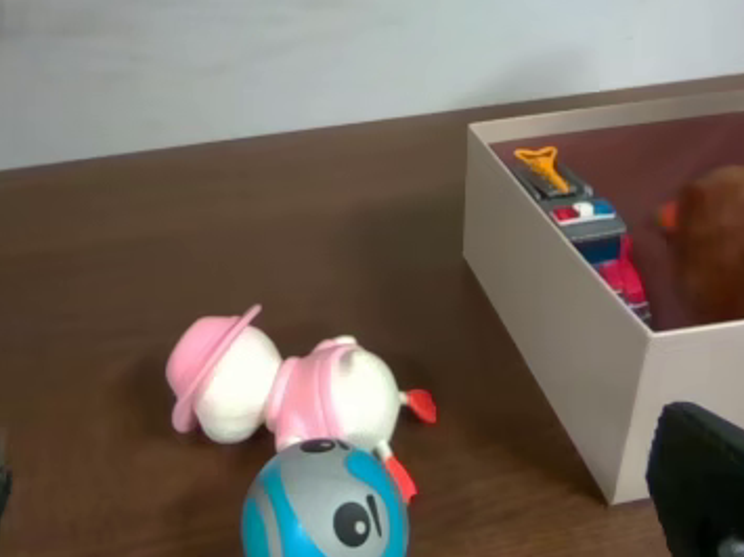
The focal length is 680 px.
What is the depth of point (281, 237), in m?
0.475
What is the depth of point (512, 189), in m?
0.340
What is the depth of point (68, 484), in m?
0.303
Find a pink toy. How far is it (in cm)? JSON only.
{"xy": [323, 396], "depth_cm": 28.4}
